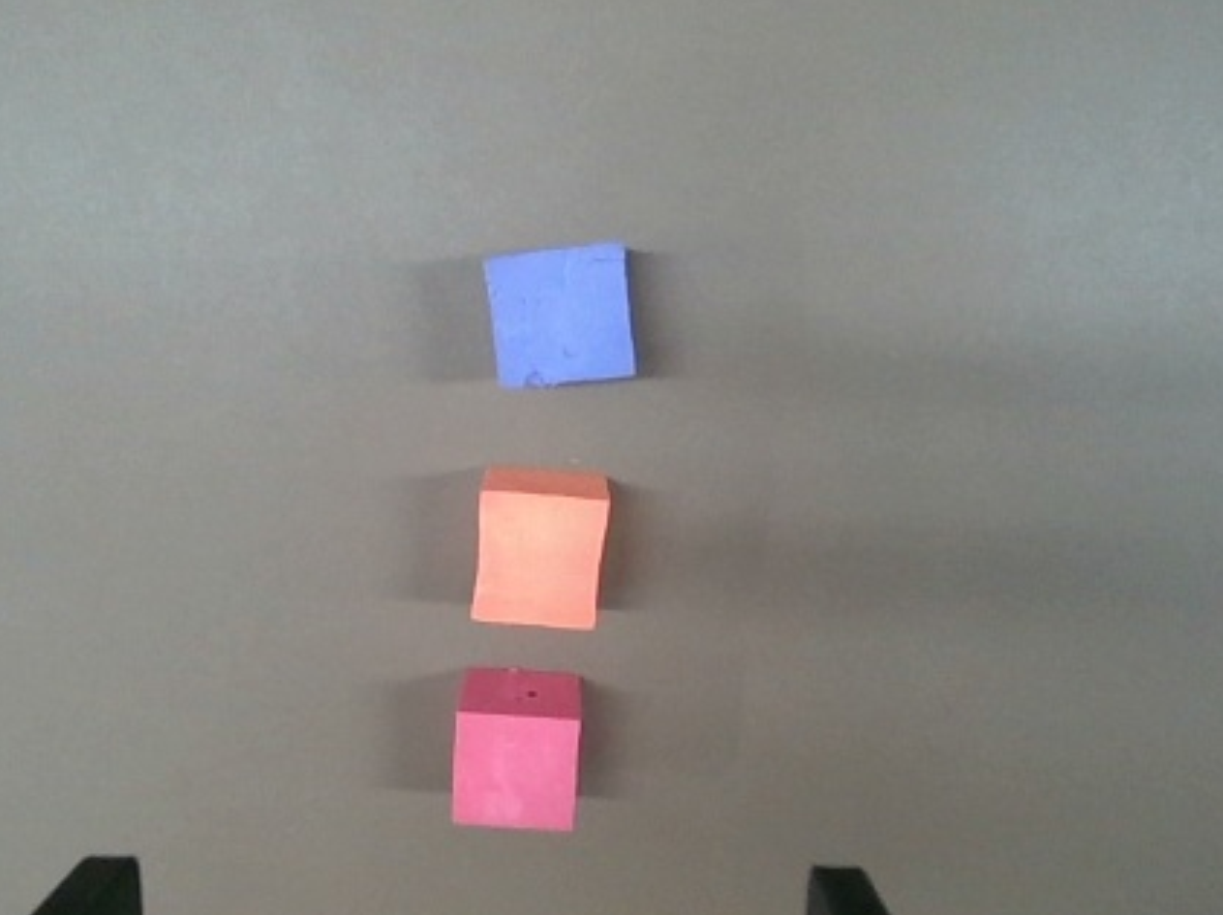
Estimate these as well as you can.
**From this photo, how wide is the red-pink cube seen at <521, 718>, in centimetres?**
5.8 cm

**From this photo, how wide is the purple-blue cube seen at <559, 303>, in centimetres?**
6.1 cm

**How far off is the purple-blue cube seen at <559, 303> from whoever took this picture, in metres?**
0.500 m

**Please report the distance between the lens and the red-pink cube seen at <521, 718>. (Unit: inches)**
21.3 in

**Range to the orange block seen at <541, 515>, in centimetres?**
52.0 cm

